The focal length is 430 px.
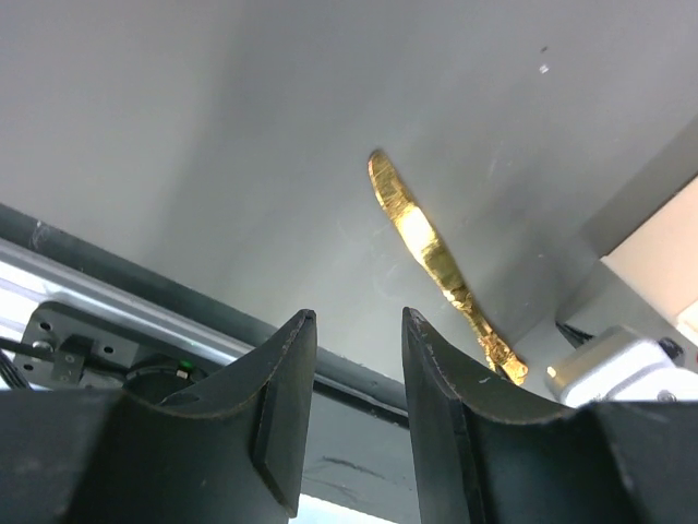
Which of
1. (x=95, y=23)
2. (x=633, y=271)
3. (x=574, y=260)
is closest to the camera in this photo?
(x=95, y=23)

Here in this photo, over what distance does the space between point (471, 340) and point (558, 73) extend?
188 millimetres

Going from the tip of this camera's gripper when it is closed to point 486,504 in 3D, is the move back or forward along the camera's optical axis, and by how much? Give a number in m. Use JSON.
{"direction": "back", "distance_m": 0.091}

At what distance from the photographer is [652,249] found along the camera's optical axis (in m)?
0.268

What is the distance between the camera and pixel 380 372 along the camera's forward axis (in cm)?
33.2

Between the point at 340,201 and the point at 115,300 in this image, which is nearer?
the point at 340,201

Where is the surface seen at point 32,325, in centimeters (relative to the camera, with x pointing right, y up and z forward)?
(-21.1, -4.1, 27.5)

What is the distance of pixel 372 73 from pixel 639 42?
0.145m

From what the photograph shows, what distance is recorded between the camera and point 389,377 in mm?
336

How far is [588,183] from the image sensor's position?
0.873 ft

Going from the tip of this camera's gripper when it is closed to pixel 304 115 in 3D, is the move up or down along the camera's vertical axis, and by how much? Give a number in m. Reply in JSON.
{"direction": "up", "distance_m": 0.099}

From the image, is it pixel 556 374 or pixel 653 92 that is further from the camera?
pixel 653 92

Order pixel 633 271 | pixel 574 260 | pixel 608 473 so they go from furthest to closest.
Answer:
pixel 574 260 → pixel 633 271 → pixel 608 473

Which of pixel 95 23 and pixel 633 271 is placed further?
pixel 633 271

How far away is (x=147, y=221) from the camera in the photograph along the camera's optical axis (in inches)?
9.97

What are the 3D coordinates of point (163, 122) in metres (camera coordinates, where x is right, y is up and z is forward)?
(-0.102, 0.075, 0.226)

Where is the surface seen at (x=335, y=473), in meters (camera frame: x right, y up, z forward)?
(-0.017, -0.189, 0.382)

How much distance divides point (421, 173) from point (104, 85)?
176mm

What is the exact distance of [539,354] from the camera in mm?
337

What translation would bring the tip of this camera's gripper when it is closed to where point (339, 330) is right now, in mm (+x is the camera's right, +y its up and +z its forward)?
(-12, -29, 159)

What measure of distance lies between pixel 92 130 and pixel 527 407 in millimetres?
256

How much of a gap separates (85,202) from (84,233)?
2.1 cm

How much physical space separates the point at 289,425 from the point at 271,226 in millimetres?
181

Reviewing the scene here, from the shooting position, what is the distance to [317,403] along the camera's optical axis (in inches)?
13.42

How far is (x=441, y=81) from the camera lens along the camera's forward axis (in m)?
0.228

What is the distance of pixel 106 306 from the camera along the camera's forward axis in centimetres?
27.9

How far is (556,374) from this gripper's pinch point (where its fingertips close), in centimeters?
9.0
